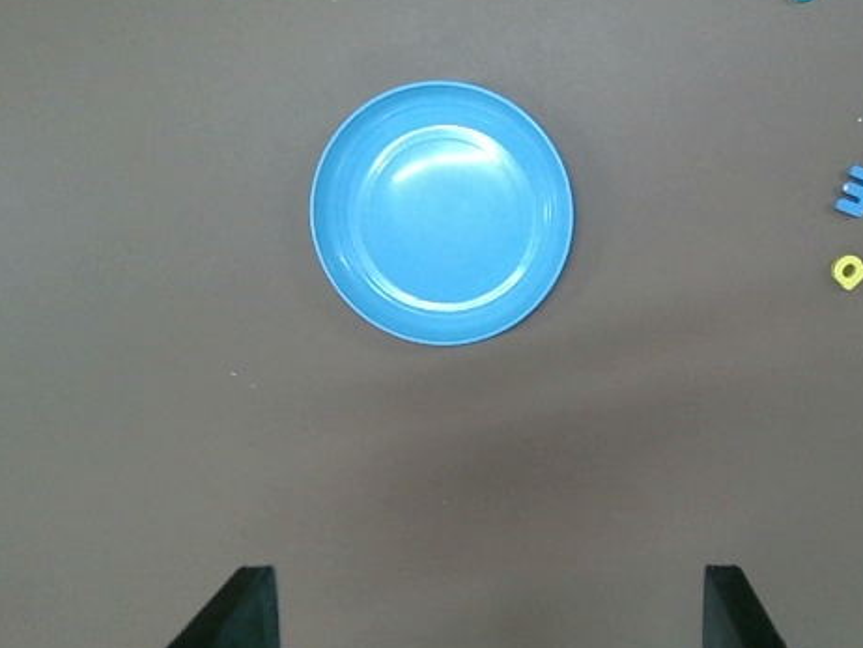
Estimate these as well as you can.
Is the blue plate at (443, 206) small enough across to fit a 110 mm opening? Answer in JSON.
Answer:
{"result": false}
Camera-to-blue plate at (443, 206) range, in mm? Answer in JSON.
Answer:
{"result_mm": 562}
